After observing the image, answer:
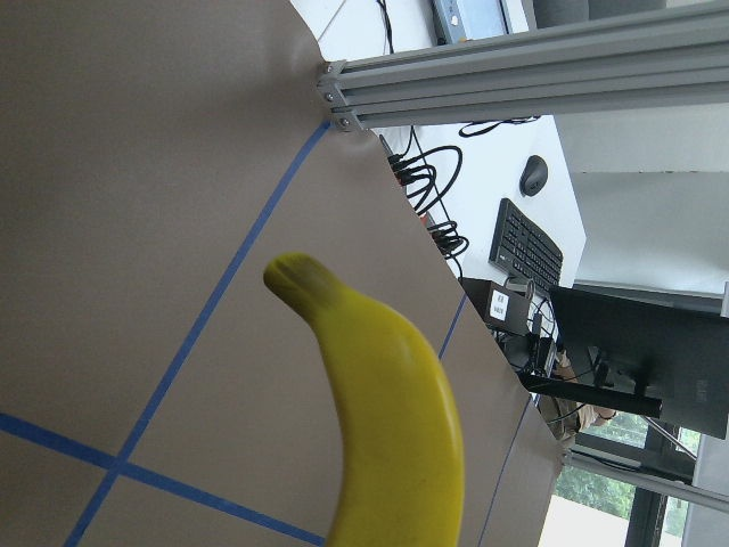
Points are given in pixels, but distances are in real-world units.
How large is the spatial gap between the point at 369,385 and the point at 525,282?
1127 mm

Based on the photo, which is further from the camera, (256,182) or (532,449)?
(532,449)

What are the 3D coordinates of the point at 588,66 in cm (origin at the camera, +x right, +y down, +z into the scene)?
(16.1, -15.0, 38.0)

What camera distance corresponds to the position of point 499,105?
44.4 centimetres

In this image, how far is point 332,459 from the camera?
60.3cm

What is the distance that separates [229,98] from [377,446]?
36.5 centimetres

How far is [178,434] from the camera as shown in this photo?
1.425ft

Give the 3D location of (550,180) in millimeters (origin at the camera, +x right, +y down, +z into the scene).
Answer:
(486, -248, 1381)

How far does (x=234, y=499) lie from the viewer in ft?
1.610

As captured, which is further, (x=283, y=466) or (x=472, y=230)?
(x=472, y=230)

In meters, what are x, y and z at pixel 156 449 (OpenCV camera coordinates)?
(-0.165, 0.138, 0.419)

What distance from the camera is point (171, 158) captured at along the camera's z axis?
403 mm

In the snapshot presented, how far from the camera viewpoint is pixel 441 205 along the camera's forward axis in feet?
3.072

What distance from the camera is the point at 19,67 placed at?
0.317 metres

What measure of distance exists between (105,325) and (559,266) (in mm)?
1298

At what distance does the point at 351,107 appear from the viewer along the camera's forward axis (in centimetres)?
52.0

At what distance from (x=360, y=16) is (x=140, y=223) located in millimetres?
482

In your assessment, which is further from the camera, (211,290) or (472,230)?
(472,230)

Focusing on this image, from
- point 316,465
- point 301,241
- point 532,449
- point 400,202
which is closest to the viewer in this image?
point 301,241

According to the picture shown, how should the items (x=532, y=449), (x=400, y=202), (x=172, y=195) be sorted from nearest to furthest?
(x=172, y=195)
(x=400, y=202)
(x=532, y=449)

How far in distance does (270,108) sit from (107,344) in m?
0.242

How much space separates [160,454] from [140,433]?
0.028 metres

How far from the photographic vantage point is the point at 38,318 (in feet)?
1.116
